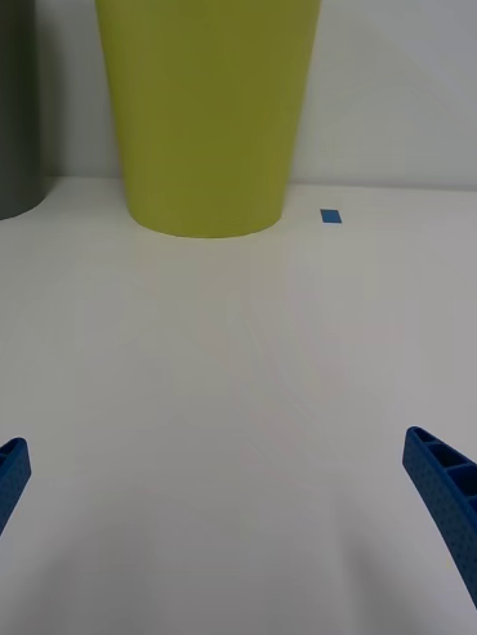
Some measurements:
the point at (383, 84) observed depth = 54.7 centimeters.
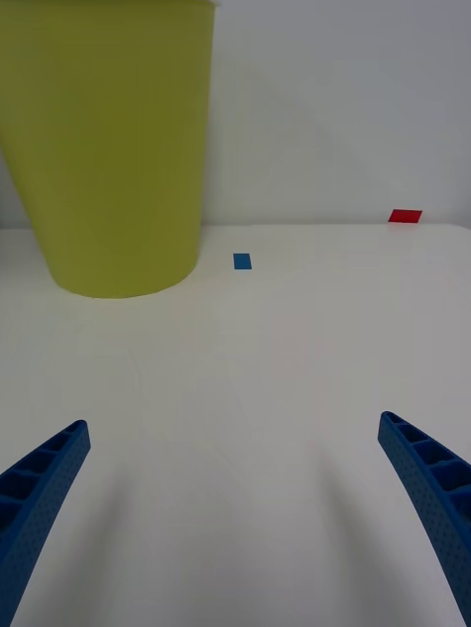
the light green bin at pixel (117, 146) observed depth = 28.4 centimeters.
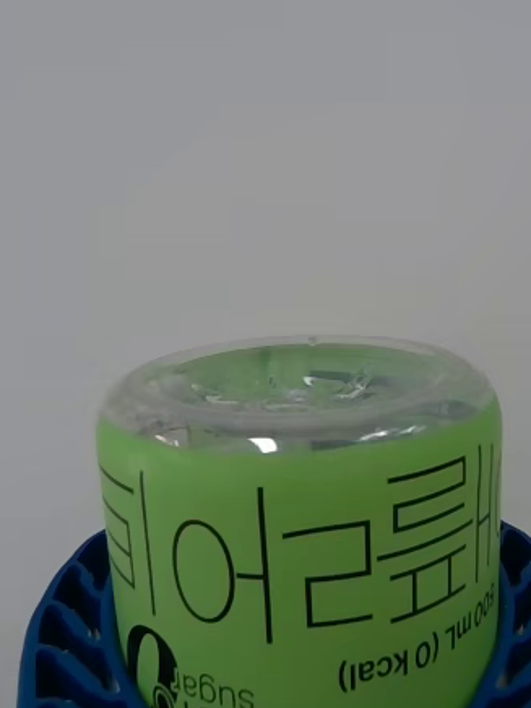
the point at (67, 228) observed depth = 29.1 centimeters.
